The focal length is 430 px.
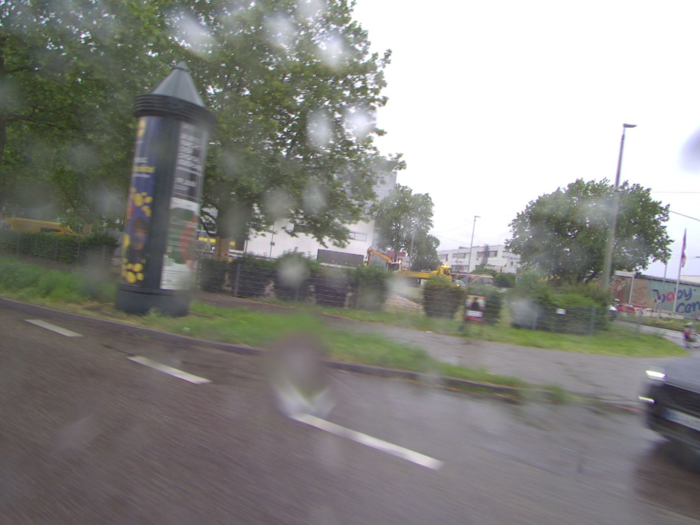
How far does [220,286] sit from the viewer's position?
18.6 meters

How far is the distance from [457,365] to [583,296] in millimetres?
15499

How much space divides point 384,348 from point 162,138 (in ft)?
19.9

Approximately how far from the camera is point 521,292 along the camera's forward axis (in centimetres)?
1920

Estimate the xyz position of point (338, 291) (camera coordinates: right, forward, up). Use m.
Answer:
(-0.50, 17.89, -1.17)

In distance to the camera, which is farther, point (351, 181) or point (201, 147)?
point (351, 181)

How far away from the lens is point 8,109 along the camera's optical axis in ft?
45.6

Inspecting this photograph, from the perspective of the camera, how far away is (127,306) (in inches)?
343

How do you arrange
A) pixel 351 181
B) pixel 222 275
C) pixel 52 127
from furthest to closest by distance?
pixel 351 181
pixel 222 275
pixel 52 127

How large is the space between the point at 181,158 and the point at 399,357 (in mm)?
5889

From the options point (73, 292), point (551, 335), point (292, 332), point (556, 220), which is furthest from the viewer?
point (556, 220)

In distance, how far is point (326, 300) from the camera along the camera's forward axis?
17.9 metres

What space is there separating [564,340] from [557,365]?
5938 mm

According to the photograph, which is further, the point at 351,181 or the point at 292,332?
the point at 351,181

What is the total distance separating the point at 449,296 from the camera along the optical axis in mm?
18273

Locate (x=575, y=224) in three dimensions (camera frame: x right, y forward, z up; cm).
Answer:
(3647, 7070, 587)

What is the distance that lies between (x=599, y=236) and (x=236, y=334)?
70.7 metres

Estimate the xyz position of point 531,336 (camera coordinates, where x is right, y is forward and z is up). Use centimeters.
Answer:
(638, 1526, -252)

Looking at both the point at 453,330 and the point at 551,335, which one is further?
the point at 551,335

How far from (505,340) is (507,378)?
20.1ft

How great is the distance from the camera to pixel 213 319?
365 inches

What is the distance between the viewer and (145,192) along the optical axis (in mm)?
8832

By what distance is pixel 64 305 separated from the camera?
8629 millimetres
